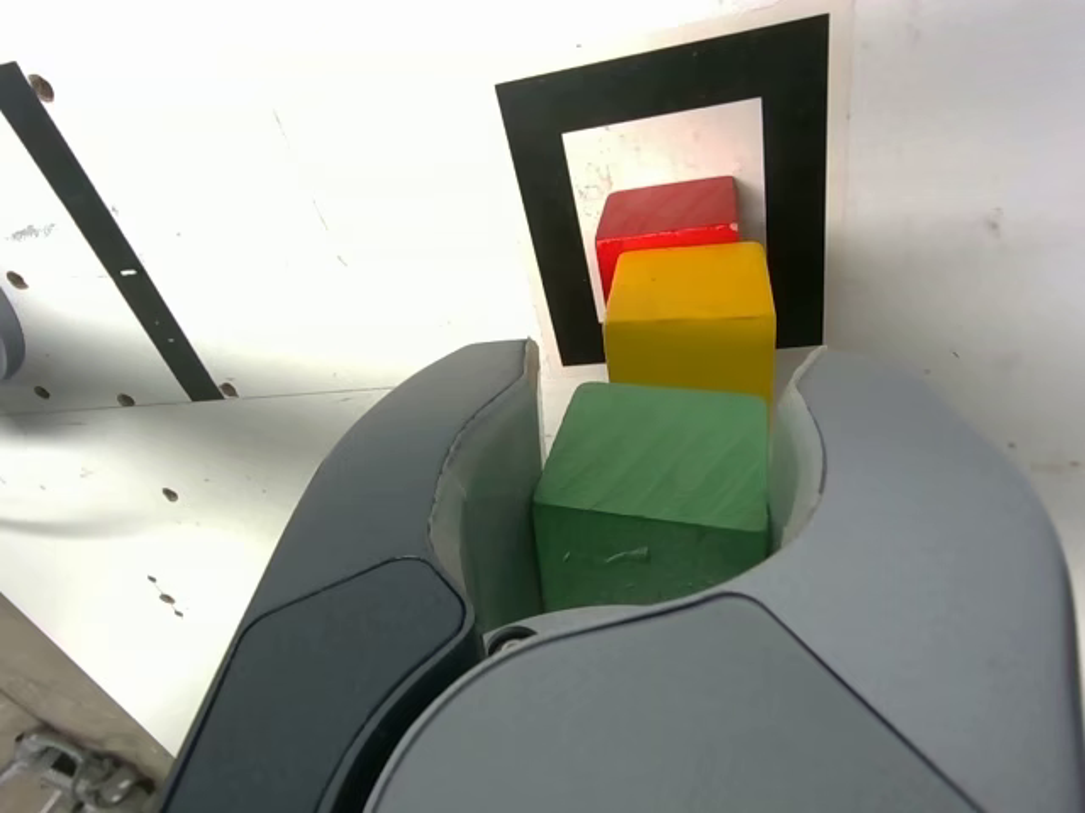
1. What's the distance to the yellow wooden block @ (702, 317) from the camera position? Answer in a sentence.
The estimated depth of the yellow wooden block @ (702, 317) from the camera is 6.1 inches.
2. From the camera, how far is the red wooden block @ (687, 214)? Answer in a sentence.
As far as I can tell, the red wooden block @ (687, 214) is 7.6 inches from the camera.
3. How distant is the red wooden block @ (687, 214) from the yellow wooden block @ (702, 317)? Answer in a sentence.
The direct distance between the yellow wooden block @ (702, 317) and the red wooden block @ (687, 214) works out to 2.0 inches.
